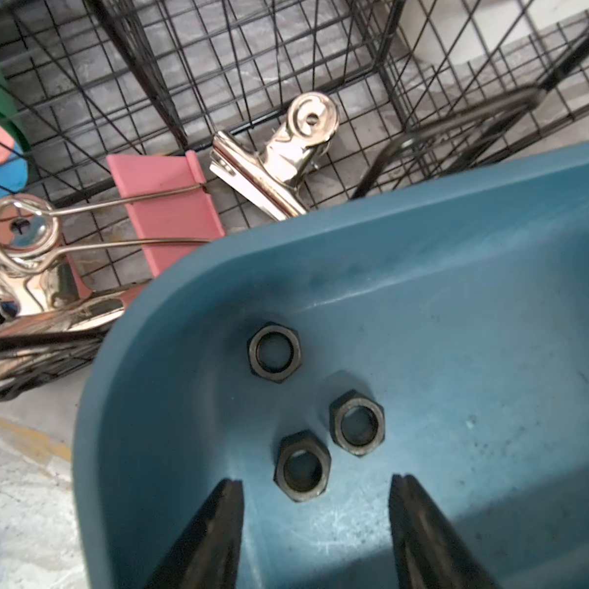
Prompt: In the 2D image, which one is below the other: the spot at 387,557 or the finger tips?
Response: the spot at 387,557

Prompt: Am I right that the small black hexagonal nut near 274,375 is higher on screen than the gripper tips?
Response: yes

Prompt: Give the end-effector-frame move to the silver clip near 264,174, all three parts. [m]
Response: 0.021 metres left, 0.071 metres up and 0.074 metres forward

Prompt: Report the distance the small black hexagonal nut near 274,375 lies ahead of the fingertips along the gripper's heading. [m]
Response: 0.039 metres

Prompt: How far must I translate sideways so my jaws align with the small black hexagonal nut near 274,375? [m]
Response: 0.016 metres left

